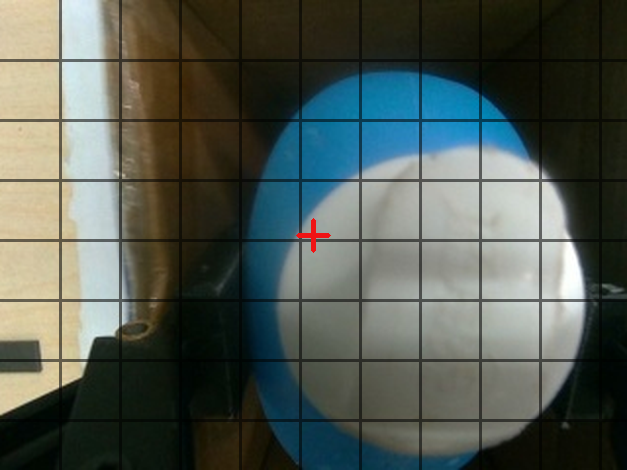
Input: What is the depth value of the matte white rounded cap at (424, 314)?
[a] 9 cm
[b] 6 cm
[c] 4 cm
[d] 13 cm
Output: b
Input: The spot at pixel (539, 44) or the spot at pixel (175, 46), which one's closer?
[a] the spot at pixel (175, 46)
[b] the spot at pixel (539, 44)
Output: a
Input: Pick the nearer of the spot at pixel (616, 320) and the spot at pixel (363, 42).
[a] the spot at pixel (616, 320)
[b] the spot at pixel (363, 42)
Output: a
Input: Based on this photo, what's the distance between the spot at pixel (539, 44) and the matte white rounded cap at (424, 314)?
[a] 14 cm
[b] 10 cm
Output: b
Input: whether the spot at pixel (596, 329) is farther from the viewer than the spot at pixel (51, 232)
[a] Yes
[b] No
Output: b
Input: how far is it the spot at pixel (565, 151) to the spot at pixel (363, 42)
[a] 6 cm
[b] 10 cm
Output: a
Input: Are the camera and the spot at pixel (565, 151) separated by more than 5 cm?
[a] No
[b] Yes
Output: b
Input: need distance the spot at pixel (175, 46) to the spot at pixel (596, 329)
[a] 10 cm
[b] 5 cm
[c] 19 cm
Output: a
